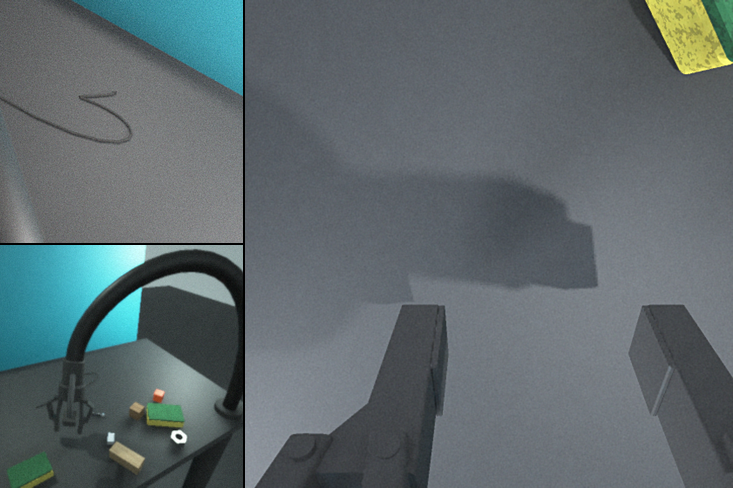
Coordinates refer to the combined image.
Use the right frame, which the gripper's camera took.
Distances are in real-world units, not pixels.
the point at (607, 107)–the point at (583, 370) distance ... 8.7 cm
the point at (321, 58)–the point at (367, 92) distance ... 1.4 cm
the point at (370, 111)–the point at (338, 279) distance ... 5.1 cm
